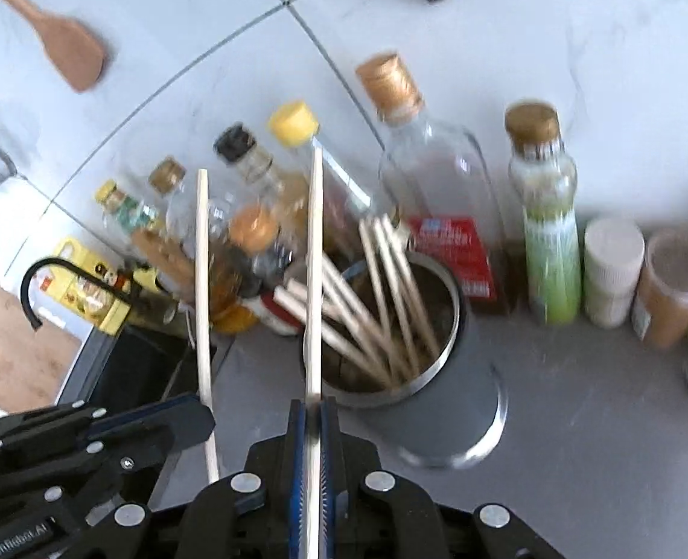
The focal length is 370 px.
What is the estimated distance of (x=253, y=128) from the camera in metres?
0.32

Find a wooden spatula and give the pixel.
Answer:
[36, 22]

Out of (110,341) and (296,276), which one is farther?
(110,341)

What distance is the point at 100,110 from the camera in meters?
0.34

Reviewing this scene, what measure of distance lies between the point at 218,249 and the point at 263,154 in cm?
12.8

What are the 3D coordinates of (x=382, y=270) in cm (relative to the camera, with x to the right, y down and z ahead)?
(2.5, -0.6, 23.6)

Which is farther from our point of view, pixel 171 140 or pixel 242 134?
pixel 171 140

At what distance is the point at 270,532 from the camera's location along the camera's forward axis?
0.205 ft

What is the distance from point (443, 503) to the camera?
0.26 m

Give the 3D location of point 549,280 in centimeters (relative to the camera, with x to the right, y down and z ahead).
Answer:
(16.0, -0.3, 25.8)

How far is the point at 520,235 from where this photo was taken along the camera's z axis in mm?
319

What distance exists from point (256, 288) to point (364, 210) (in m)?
0.16

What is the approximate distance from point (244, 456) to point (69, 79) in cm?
48.5

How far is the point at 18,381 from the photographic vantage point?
0.56m

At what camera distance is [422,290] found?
231 mm

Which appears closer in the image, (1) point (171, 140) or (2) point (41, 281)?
(1) point (171, 140)

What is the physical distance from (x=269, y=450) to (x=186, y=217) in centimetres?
29.6

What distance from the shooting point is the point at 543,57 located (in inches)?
6.84
